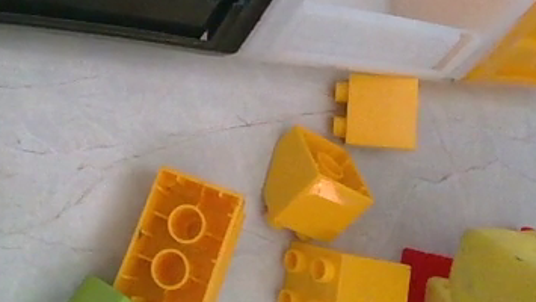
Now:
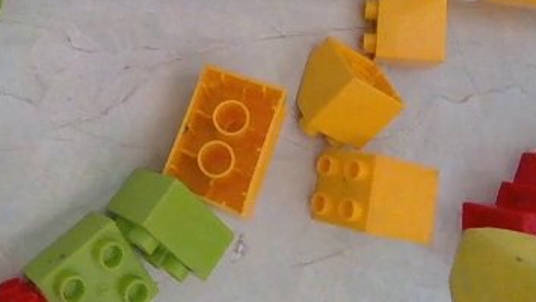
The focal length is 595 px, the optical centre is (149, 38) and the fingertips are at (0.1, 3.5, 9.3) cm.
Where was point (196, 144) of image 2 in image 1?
[149, 252]
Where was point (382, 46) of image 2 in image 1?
[352, 132]
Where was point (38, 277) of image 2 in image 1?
out of view
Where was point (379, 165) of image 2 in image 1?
[345, 265]
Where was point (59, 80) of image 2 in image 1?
[8, 185]
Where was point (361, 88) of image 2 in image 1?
[326, 184]
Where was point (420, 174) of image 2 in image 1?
[389, 271]
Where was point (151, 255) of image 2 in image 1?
out of view
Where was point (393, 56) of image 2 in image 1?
[363, 143]
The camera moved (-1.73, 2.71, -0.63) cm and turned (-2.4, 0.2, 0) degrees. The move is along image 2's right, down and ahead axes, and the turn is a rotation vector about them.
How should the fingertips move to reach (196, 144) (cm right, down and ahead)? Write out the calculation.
Same point in image 1: (149, 252)
Lens distortion: small
With the camera's turn undone = (149, 252) rotated by (2.4, -0.2, 0) degrees = (147, 224)
Parallax in y = 224 - 144 = 80 px
Pixels from centre = 224 - 38 = 186 px
Depth = (focal length · move down - pixels from centre · move ahead) / parallax = (595 · 2.71 - 186 · (-0.63)) / 80 = (1612.45 - (-117.18)) / 80 = 1729.63 / 80 = 21.6 cm
Right of the camera = (x - centre x) · depth / focal length = (196 - 149) · 21.6 / 595 = 1.7 cm
Down from the camera = (y - centre y) · depth / focal length = (144 - 38) · 21.6 / 595 = 3.8 cm
From the fingertips = (right, down, depth) - fingertips = (1.7, 3.8, 21.6) - (0.1, 3.5, 9.3) = (1.6, 0.3, 12.3) cm
If I closed now, would that point be between the fingertips? no
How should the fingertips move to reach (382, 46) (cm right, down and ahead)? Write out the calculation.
Same point in image 1: (352, 132)
Lens distortion: small
With the camera's turn undone = (352, 132) rotated by (2.4, -0.2, 0) degrees = (349, 107)
Parallax in y = 107 - 46 = 61 px
Pixels from centre = 107 - 38 = 69 px
Depth = (focal length · move down - pixels from centre · move ahead) / parallax = (595 · 2.71 - 69 · (-0.63)) / 61 = (1612.45 - (-43.47)) / 61 = 1655.92 / 61 = 27.1 cm
Right of the camera = (x - centre x) · depth / focal length = (382 - 149) · 27.1 / 595 = 10.6 cm
Down from the camera = (y - centre y) · depth / focal length = (46 - 38) · 27.1 / 595 = 0.4 cm
From the fingertips = (right, down, depth) - fingertips = (10.6, 0.4, 27.1) - (0.1, 3.5, 9.3) = (10.5, -3.1, 17.8) cm
If I closed now, would that point be between the fingertips? no
